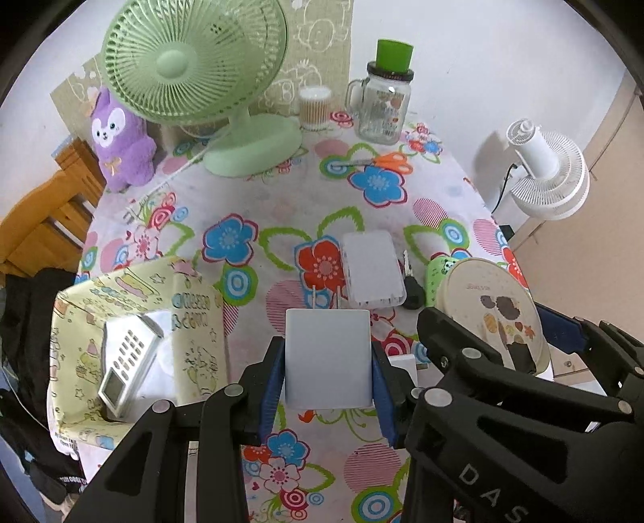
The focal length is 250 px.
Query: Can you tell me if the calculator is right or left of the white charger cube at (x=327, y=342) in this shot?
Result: Left
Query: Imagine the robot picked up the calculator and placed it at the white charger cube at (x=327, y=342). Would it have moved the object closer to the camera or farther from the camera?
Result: Closer
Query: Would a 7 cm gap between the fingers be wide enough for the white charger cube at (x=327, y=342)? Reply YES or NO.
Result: YES
